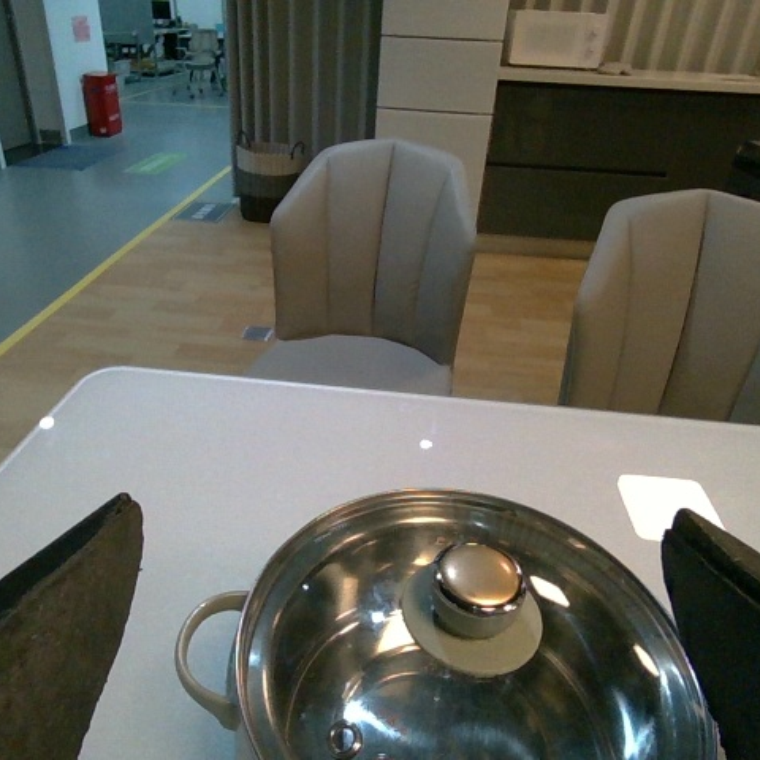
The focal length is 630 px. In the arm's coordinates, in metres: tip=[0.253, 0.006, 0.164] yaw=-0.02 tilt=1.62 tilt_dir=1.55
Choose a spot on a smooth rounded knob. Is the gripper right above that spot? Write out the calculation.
Smooth rounded knob: pixel (474, 585)
Where the gripper would land: below the picture
Offset right in the picture: about 0.058 m
Offset up in the picture: about 0.140 m
Picture right, in the arm's axes = (cos(yaw), sin(yaw)) = (cos(-0.02), sin(-0.02)) = (1.000, -0.020)
Picture up, in the arm's axes = (-sin(yaw), cos(yaw)) = (0.020, 1.000)
Move = offset right * picture right + offset up * picture up = 0.058 * (1.000, -0.020) + 0.140 * (0.020, 1.000) = (0.061, 0.139) m
Target = tip + move = (0.253, 0.006) + (0.061, 0.139) = (0.314, 0.145) m
Distance to move = sqrt(0.061^2 + 0.139^2) = 0.152 m
Lined up (within 0.02 m)? 0.152 >= 0.02, so no
